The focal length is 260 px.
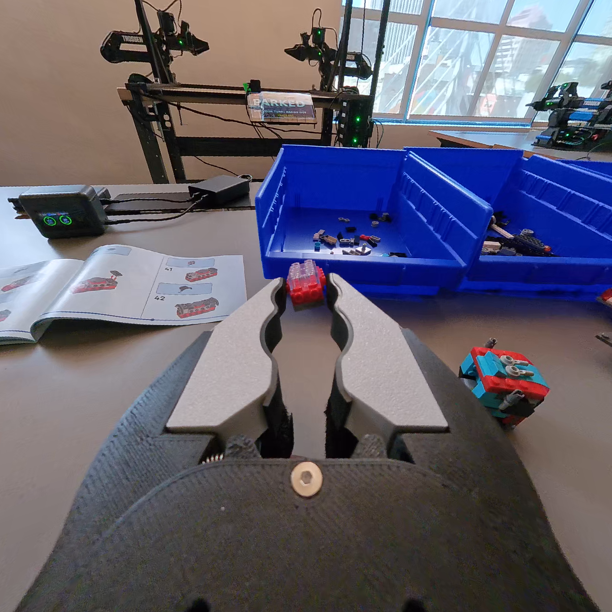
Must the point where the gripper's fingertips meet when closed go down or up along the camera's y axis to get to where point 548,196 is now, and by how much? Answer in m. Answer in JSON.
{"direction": "up", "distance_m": 0.151}

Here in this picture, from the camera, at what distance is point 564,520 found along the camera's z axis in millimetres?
128

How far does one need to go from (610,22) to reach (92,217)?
14.880ft

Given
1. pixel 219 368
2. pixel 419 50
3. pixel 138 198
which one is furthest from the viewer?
pixel 419 50

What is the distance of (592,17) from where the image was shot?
7.725 feet

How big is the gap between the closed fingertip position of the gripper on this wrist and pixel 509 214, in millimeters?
499

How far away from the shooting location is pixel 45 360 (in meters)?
0.19

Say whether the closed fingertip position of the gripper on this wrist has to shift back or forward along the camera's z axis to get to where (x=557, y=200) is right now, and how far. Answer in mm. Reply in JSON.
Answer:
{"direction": "forward", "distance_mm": 228}

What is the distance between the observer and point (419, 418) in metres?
0.07

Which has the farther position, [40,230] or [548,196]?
[548,196]

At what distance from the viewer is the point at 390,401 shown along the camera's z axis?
69mm

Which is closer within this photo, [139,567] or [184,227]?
[139,567]

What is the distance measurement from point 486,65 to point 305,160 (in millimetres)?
3308

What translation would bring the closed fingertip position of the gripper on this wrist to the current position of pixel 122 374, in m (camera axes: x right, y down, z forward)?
(-0.131, 0.065, 0.030)

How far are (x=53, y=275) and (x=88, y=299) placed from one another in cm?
8.4

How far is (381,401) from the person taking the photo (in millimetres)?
69

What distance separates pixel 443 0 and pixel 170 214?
3.17m

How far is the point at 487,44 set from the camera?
2325mm

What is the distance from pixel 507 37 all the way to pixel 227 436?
3820 millimetres

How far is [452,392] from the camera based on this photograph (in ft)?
0.23

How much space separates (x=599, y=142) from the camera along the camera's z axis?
1.53 m

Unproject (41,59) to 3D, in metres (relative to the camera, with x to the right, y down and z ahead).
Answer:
(-1.782, -1.662, 1.733)

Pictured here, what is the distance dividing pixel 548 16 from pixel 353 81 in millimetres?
1901

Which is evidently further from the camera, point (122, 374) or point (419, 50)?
point (419, 50)

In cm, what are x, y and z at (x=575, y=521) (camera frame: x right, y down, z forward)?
(13.5, 10.8, 12.8)

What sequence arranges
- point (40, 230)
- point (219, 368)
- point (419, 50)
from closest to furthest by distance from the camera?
point (219, 368)
point (40, 230)
point (419, 50)

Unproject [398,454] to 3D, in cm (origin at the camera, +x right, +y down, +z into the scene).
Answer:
(2.2, 3.5, 6.1)
